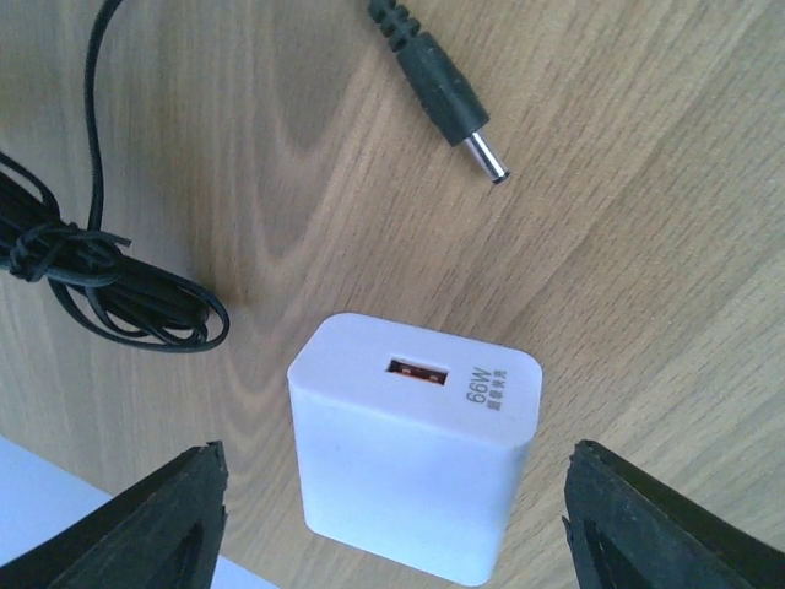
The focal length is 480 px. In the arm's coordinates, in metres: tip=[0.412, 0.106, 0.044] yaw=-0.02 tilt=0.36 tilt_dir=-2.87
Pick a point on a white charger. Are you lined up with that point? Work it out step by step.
White charger: at (415, 417)
Where the gripper would land: (397, 465)
Gap right in the image ~ 0.004 m
Gap up in the image ~ 0.013 m
Image right, in the arm's axes = (cos(yaw), sin(yaw)) = (cos(-0.02), sin(-0.02)) = (1.000, -0.020)
Image up, in the arm's axes = (-sin(yaw), cos(yaw)) = (0.020, 1.000)
Move = gap right * image right + gap up * image up = 0.004 * (1.000, -0.020) + 0.013 * (0.020, 1.000) = (0.004, 0.013) m
Goal = tip + move = (0.412, 0.106) + (0.004, 0.013) = (0.416, 0.119) m
Distance to move = sqrt(0.004**2 + 0.013**2) = 0.014 m
Lined up (within 0.02 m)? 0.014 < 0.02, so yes
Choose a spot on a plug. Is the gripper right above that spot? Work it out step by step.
Plug: at (450, 103)
Where the gripper would land: (397, 465)
Gap right in the image ~ 0.003 m
Gap up in the image ~ 0.065 m
Image right, in the arm's axes = (cos(yaw), sin(yaw)) = (cos(-0.02), sin(-0.02)) = (1.000, -0.020)
Image up, in the arm's axes = (-sin(yaw), cos(yaw)) = (0.020, 1.000)
Move = gap right * image right + gap up * image up = 0.003 * (1.000, -0.020) + 0.065 * (0.020, 1.000) = (0.004, 0.065) m
Goal = tip + move = (0.412, 0.106) + (0.004, 0.065) = (0.416, 0.171) m
Distance to move = sqrt(0.004**2 + 0.065**2) = 0.065 m
Lined up (within 0.02 m)? 0.065 >= 0.02, so no
